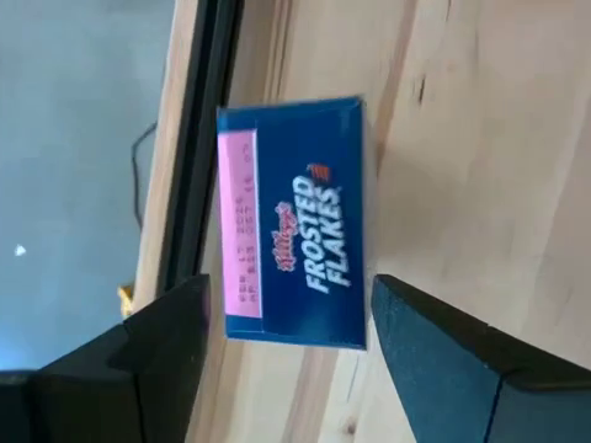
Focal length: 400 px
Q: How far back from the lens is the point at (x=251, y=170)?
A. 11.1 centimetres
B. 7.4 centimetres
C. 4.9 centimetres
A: A. 11.1 centimetres
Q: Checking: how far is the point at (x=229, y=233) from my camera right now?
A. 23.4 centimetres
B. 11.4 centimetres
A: B. 11.4 centimetres
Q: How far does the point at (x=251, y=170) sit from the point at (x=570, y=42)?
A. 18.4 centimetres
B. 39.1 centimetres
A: A. 18.4 centimetres
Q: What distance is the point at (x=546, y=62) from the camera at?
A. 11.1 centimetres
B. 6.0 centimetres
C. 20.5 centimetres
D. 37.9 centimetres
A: C. 20.5 centimetres
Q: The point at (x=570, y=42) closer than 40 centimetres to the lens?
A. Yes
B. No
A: A. Yes
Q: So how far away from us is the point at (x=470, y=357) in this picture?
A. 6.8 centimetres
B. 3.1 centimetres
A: A. 6.8 centimetres
